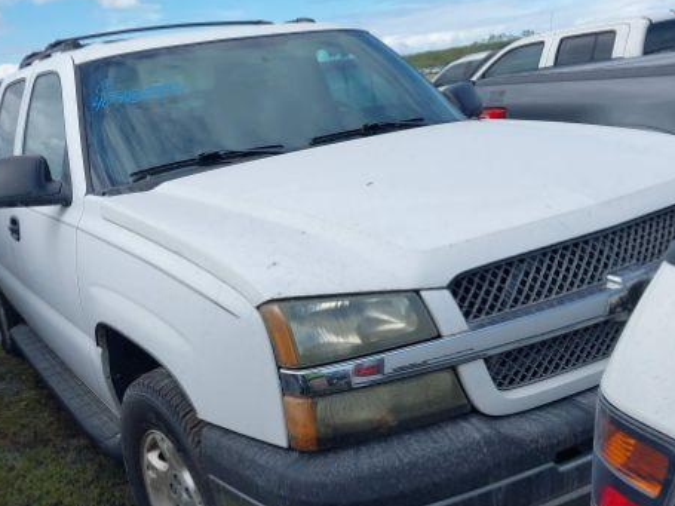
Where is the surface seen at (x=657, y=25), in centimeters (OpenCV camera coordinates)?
(330, -234, 849)

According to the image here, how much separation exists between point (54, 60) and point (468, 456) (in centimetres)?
277

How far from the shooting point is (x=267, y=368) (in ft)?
6.46

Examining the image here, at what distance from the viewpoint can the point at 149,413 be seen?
2.48 meters

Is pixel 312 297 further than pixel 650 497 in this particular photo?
Yes

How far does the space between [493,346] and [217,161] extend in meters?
1.47

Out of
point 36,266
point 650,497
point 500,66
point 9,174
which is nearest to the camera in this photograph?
point 650,497

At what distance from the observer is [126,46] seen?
11.7 feet

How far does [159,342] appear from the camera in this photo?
2.36 metres

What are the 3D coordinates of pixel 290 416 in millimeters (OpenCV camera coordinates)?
(-114, 393, 1952)

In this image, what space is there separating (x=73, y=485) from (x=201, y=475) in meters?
1.72

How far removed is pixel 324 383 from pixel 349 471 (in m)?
0.21

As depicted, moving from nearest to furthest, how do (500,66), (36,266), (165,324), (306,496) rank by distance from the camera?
(306,496) < (165,324) < (36,266) < (500,66)

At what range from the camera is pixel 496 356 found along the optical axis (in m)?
2.10

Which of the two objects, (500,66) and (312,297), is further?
(500,66)

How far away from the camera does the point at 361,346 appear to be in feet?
6.50

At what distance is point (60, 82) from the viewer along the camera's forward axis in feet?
11.4

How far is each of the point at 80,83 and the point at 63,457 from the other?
73.7 inches

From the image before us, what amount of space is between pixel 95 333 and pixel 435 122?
67.5 inches

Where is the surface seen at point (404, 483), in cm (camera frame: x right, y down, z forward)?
(15, 53, 189)

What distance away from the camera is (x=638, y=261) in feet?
7.77

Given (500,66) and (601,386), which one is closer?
(601,386)

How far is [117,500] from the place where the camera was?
3.50 metres
